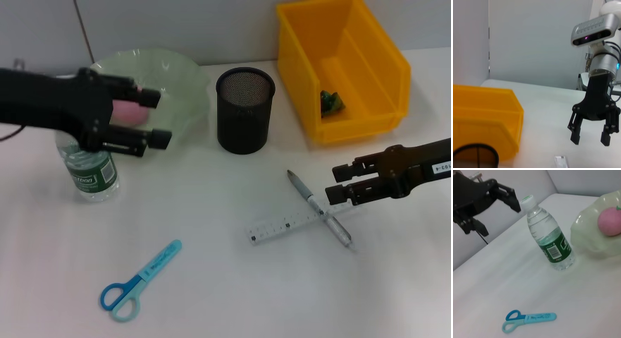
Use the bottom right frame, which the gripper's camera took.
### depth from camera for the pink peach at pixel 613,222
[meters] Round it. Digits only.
0.44

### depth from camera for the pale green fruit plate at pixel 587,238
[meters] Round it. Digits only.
0.49

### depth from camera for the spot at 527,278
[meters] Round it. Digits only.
0.53

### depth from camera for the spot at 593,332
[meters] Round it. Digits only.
0.33

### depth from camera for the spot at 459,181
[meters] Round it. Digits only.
0.37

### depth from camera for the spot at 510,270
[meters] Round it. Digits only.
0.61

